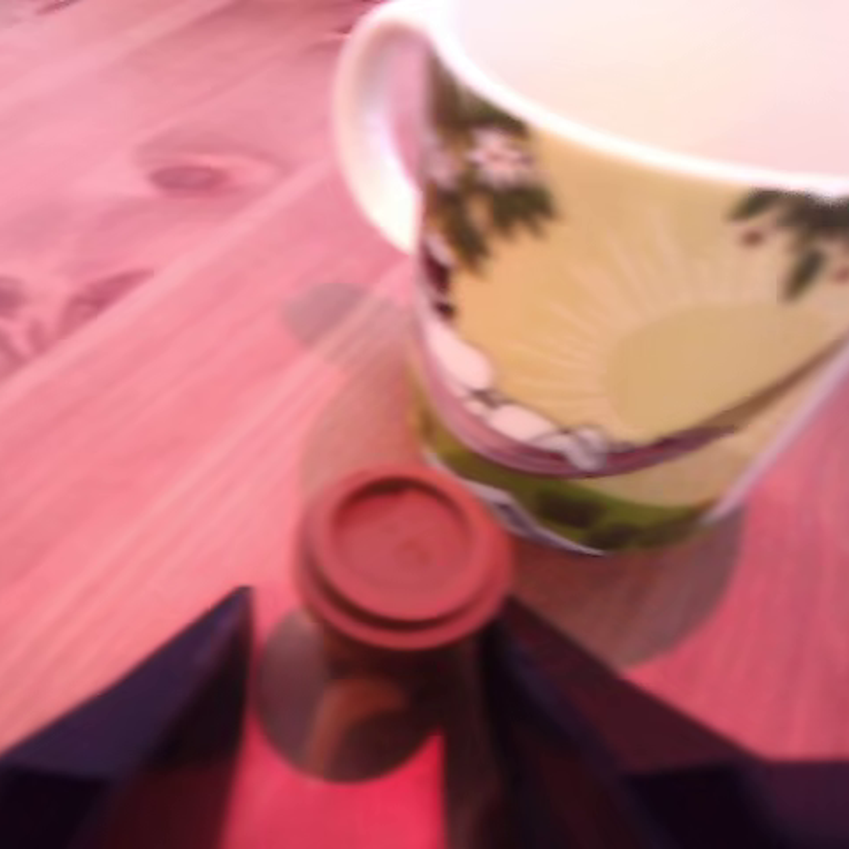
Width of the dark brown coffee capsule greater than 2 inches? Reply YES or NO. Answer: NO
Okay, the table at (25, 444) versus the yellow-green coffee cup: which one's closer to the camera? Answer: the yellow-green coffee cup
